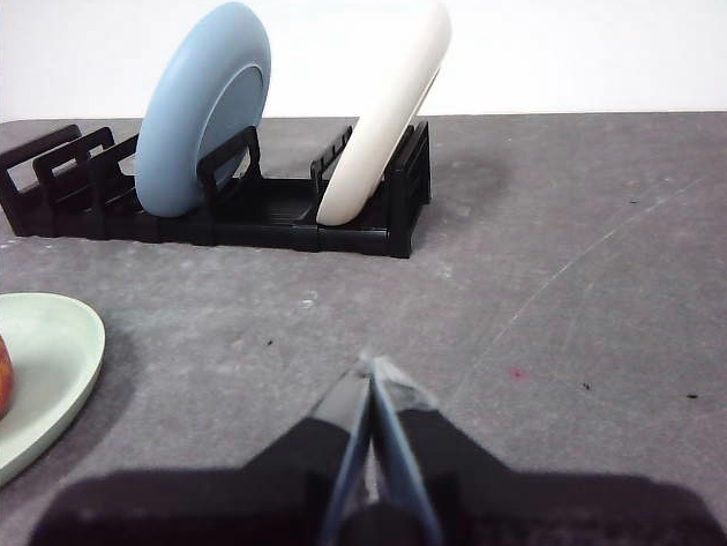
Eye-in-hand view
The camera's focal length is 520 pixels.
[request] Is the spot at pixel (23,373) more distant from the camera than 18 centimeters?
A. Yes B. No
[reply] A. Yes
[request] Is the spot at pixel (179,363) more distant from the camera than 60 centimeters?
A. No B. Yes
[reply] A. No
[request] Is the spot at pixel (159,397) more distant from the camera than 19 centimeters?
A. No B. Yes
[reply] B. Yes
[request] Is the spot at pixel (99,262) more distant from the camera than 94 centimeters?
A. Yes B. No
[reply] B. No
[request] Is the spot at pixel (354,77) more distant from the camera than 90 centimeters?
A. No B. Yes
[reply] A. No
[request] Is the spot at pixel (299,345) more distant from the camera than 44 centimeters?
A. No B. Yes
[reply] A. No
